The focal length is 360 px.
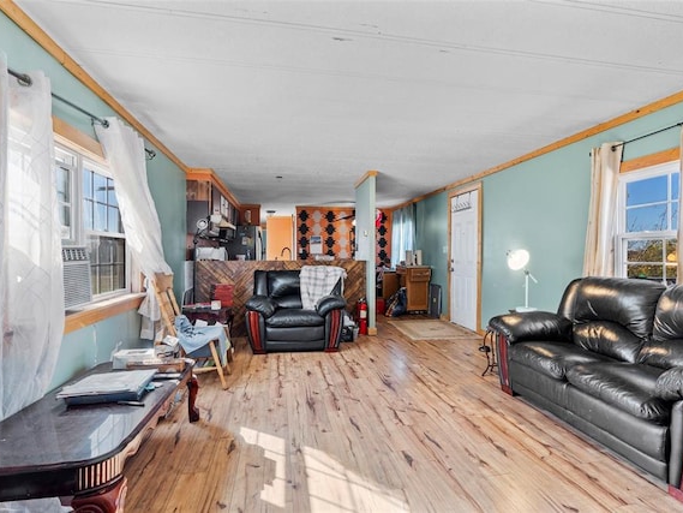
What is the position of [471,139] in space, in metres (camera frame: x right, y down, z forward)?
(1.41, -1.26, 3.87)

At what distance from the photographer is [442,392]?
3152 millimetres

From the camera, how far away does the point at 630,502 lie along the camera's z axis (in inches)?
67.6

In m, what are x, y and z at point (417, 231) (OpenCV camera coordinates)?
(1.72, -0.57, 8.11)

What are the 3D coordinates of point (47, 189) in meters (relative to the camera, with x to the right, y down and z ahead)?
(-1.45, -0.33, 1.81)

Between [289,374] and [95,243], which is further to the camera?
[289,374]

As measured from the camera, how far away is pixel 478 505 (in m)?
1.72

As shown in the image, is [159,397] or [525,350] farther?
[525,350]

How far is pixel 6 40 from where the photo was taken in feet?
5.88

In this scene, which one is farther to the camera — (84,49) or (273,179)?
(273,179)

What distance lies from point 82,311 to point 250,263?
3.17 meters

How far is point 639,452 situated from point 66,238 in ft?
12.0

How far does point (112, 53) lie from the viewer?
2.22 meters

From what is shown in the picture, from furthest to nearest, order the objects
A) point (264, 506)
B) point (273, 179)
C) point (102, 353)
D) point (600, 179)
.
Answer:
point (273, 179)
point (600, 179)
point (102, 353)
point (264, 506)

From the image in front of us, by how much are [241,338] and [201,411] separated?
2.61 metres

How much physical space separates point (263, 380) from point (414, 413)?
4.95 ft

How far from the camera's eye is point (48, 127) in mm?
1829

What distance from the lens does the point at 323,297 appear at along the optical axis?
476 cm

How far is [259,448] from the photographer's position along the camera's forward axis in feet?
7.35

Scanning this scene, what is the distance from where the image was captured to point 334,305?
442 cm

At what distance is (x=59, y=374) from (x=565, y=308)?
148 inches

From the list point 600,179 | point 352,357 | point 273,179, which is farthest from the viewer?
point 273,179

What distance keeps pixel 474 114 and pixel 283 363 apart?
3162mm
